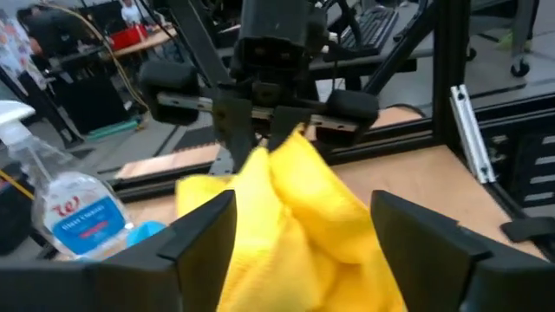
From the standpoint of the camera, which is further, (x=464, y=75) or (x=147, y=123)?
(x=147, y=123)

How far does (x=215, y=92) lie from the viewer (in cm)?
23.6

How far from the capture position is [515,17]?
207.4 centimetres

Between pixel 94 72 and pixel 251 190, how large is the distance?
14.637ft

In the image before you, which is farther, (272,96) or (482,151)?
(482,151)

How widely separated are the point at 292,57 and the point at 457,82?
33.9cm

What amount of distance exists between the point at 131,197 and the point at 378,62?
0.679 metres

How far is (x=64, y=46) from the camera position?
3.595 meters

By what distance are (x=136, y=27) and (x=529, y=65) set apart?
14.602ft

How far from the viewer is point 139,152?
297.4cm

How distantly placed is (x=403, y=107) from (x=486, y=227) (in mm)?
339

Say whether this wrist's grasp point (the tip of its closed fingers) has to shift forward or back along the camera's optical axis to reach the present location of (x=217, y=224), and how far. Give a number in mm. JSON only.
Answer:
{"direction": "back", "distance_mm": 28}

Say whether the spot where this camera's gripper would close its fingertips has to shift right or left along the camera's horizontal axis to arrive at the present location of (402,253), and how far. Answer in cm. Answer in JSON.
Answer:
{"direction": "right", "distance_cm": 2.7}

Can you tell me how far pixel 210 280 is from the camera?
0.077 meters

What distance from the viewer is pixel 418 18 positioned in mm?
388

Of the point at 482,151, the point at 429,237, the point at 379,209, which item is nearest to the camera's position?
the point at 429,237

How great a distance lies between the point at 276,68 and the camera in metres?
0.221

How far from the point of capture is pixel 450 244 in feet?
0.213

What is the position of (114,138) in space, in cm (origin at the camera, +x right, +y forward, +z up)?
(-210.9, 357.2, 26.3)

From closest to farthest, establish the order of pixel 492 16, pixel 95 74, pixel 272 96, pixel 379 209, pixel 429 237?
pixel 429 237, pixel 379 209, pixel 272 96, pixel 492 16, pixel 95 74

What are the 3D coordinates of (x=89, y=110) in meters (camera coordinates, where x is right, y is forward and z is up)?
(-2.533, 3.713, 0.644)

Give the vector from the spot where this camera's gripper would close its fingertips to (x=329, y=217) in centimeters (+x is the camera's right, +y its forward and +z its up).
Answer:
(1.7, 4.5, -1.3)

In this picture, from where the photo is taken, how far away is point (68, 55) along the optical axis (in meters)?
3.630

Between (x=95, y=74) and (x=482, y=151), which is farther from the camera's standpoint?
(x=95, y=74)

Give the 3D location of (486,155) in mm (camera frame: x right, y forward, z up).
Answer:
(298, 402, 5)

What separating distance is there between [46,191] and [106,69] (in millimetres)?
4120

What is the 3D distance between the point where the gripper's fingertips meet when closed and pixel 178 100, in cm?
16.8
